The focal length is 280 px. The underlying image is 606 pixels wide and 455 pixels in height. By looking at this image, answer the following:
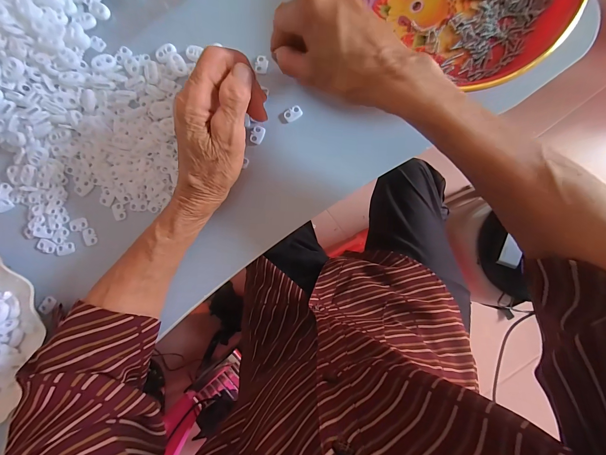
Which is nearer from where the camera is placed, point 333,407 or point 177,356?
point 333,407

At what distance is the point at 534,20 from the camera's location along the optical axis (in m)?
0.263

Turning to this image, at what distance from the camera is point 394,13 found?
0.901 feet

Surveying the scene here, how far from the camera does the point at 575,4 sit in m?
0.243

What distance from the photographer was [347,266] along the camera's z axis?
457mm

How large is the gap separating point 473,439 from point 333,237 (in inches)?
31.80

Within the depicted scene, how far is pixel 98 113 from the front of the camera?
0.918ft

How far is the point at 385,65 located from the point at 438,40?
0.454ft

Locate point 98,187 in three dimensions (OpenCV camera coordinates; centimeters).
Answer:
(-21.6, -4.2, 29.2)

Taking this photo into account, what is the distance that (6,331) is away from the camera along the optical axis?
10.61 inches

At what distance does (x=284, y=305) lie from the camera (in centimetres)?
43.3

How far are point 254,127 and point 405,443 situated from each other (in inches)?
11.58

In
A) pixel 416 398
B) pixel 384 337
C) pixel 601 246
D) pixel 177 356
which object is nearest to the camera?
pixel 601 246

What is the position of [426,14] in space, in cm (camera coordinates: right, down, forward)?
(12.1, -20.9, 27.2)

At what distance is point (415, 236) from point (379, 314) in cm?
14.8

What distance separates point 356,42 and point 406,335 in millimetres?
340

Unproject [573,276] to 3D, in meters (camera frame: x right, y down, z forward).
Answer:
(0.188, 0.034, 0.192)

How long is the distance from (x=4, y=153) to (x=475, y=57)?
48.8 cm

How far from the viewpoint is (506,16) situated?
0.866 feet

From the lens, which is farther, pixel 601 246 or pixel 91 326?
pixel 91 326

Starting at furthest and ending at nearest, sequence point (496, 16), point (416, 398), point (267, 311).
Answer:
point (267, 311)
point (496, 16)
point (416, 398)

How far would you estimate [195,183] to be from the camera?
22.2cm

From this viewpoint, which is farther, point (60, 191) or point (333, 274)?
point (333, 274)
